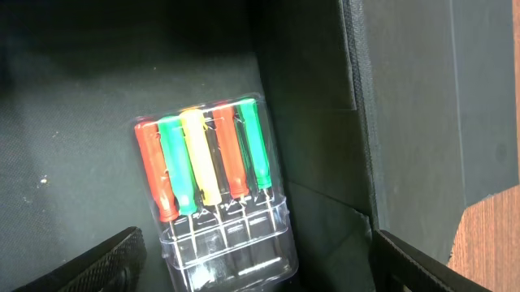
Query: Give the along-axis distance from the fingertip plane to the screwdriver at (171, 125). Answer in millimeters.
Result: 51 mm.
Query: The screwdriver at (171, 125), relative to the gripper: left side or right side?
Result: Left.
